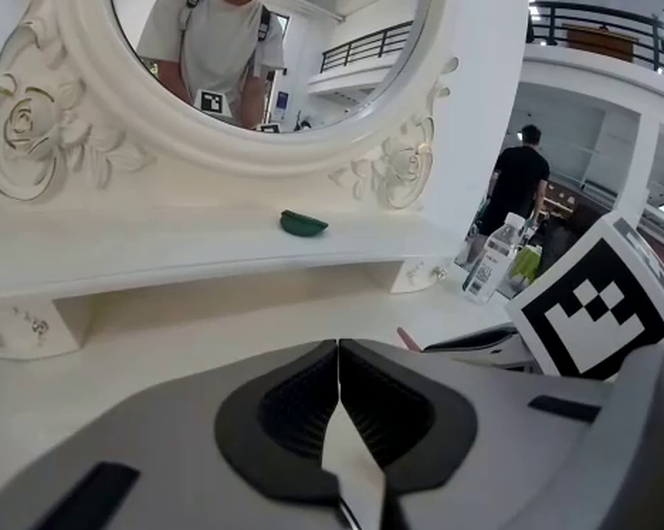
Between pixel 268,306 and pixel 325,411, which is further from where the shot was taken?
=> pixel 268,306
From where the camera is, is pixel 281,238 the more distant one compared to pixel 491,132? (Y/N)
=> N
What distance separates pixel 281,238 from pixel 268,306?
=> 90 mm
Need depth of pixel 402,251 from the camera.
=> 270 mm
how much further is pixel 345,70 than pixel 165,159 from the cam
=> 2873 mm
